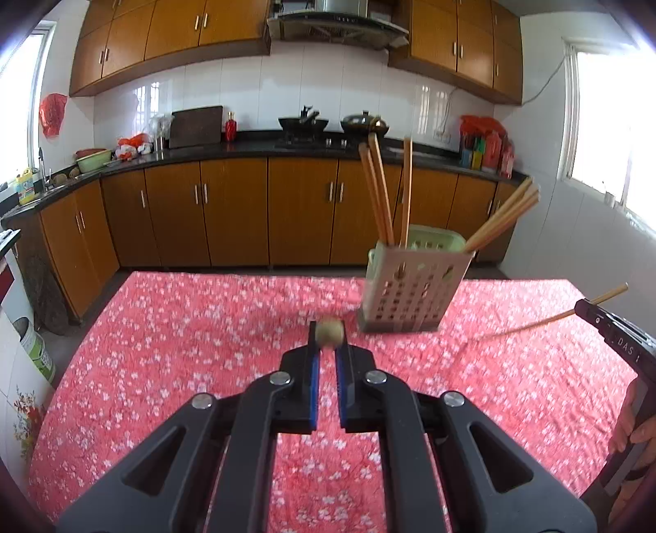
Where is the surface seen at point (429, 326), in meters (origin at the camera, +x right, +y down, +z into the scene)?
(0.152, 0.087, 0.347)

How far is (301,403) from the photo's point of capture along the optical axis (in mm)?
70

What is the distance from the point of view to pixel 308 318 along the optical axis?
1.184ft

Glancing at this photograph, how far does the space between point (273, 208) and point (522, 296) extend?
1.212 metres

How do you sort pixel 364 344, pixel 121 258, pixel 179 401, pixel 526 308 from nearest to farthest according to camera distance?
pixel 179 401 → pixel 364 344 → pixel 526 308 → pixel 121 258

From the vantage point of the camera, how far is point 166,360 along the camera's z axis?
259 mm

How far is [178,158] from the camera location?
108.8cm

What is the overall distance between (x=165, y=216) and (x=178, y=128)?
2.340ft

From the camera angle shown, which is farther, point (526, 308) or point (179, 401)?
point (526, 308)

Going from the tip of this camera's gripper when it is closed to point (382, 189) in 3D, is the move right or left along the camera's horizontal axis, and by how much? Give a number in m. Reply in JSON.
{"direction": "right", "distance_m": 0.051}

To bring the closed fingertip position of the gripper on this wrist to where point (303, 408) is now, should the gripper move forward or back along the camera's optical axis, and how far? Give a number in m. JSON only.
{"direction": "back", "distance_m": 0.062}

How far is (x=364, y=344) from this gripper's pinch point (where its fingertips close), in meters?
0.212

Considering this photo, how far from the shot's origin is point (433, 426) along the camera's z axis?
63 mm

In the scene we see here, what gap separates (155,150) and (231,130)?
2.005 ft

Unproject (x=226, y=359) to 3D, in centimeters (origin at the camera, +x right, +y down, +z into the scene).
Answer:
(-12.5, 11.4, 28.0)

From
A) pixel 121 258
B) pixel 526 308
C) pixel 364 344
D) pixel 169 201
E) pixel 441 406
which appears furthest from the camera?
pixel 121 258

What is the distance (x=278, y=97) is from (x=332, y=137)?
517mm

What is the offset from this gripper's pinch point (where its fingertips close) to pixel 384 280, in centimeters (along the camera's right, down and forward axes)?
(6.9, -1.9, 16.5)

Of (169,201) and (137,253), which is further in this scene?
(137,253)

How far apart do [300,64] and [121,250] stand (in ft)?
5.819

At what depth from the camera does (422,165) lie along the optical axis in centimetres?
129.5

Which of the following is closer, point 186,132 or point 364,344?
point 364,344

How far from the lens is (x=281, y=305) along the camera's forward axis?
37.9cm

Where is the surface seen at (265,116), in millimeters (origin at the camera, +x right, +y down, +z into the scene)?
(-430, -1056, 1499)

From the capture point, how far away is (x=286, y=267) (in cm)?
157.1

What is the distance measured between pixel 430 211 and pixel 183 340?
1513mm

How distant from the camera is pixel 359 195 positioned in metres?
1.357
